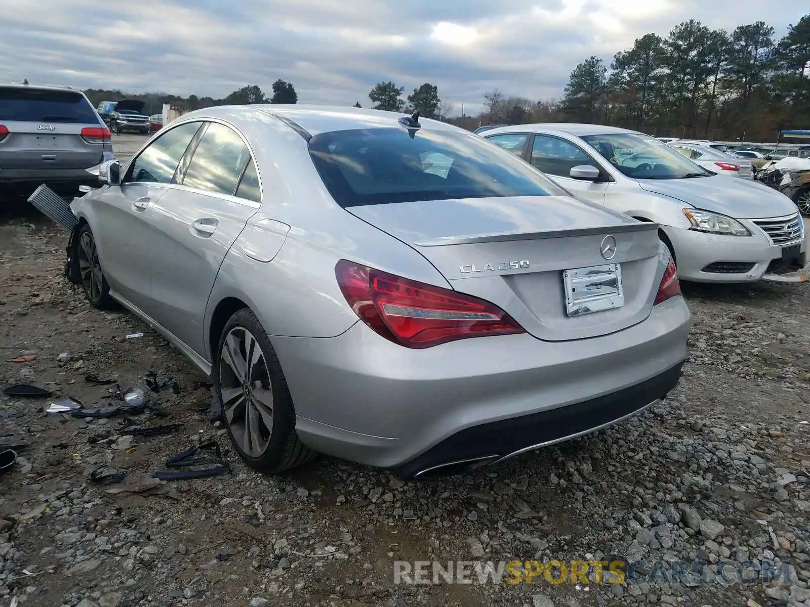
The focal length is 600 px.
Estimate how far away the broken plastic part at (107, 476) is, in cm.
261.1
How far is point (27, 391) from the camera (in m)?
3.373
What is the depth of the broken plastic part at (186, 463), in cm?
274.4
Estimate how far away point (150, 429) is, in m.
3.016
